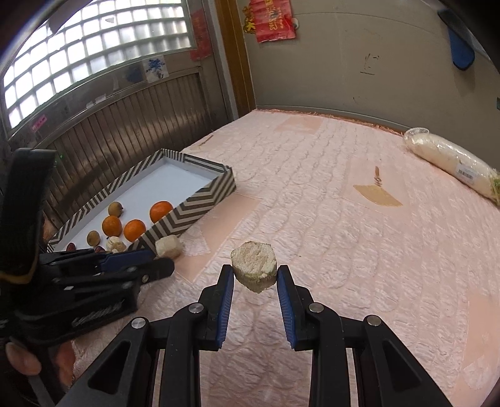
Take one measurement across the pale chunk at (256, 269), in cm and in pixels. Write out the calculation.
Physical size: about 3.4 cm
Edges: (247, 241), (263, 290)
Size in the image = sqrt((263 - 247)^2 + (290 - 241)^2) = 52 px
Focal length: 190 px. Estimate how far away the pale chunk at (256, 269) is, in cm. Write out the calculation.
Depth = focal length * physical size / size in the image = 190 * 3.4 / 52 = 12.4 cm
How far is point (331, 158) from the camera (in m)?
0.299
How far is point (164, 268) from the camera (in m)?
0.154
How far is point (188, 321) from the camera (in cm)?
6.8
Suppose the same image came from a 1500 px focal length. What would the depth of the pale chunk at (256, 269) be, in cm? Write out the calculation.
Depth = focal length * physical size / size in the image = 1500 * 3.4 / 52 = 98.1 cm
